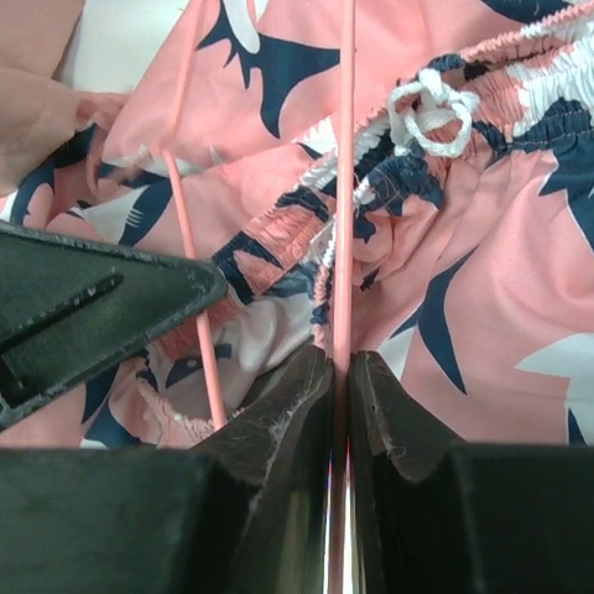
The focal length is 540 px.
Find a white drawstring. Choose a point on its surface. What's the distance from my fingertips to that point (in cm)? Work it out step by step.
Where the fingertips would meet: pixel (340, 360), depth ~ 14.9 cm
White drawstring: pixel (447, 104), depth ~ 16.2 cm
Ahead = object depth - fingertip depth = 16.2 - 14.9 = 1.3 cm
Right of the fingertips ~ 3.2 cm
Down from the fingertips ~ -7.6 cm
Distance = sqrt(ahead**2 + right**2 + down**2) = sqrt(1.3**2 + 3.2**2 + (-7.6)**2) = 8.3 cm
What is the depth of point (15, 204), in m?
0.270
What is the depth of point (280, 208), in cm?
22.5
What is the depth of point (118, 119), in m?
0.273
